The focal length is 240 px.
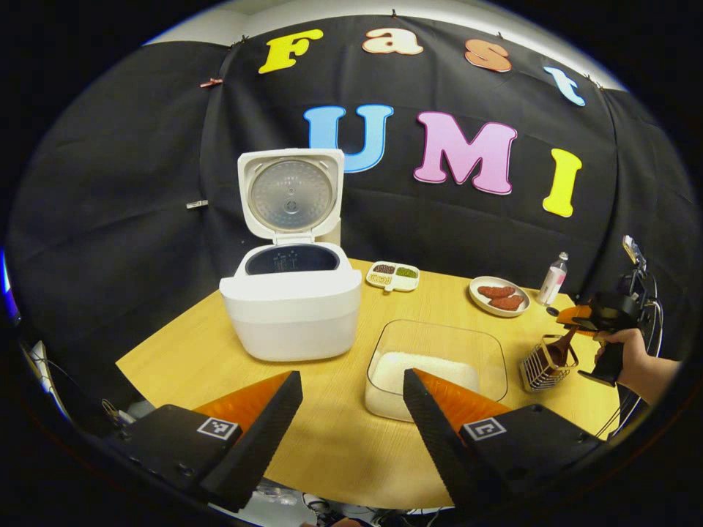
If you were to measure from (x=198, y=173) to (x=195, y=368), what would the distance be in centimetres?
92.8

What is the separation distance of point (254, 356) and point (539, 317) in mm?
758

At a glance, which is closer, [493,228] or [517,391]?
[517,391]

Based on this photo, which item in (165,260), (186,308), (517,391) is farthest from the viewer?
(186,308)

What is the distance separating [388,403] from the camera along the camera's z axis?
0.855ft

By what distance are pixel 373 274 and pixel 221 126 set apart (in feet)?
3.205

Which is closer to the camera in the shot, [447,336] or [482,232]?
[447,336]

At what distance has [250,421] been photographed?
7.8cm

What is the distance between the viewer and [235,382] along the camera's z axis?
1.092 ft

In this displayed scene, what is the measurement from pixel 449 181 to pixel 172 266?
1.157 metres

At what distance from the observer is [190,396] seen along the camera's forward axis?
0.275 m

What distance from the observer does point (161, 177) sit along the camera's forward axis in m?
0.641

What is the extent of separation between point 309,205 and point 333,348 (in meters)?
0.373

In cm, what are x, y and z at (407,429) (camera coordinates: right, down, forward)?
(8.7, 28.7, 26.4)

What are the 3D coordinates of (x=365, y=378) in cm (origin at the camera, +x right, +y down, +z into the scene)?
(2.6, 23.4, 37.4)

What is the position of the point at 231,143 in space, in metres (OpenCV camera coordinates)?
(-0.521, -0.599, 0.801)

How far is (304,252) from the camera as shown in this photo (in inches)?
22.64

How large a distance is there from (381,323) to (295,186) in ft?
1.359

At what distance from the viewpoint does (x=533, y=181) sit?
1.926 ft

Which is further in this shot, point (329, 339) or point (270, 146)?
point (270, 146)

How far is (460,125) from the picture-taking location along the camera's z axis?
1.949 feet

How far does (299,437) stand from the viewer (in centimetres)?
24.7

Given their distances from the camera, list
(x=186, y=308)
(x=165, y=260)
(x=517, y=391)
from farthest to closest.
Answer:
1. (x=186, y=308)
2. (x=165, y=260)
3. (x=517, y=391)
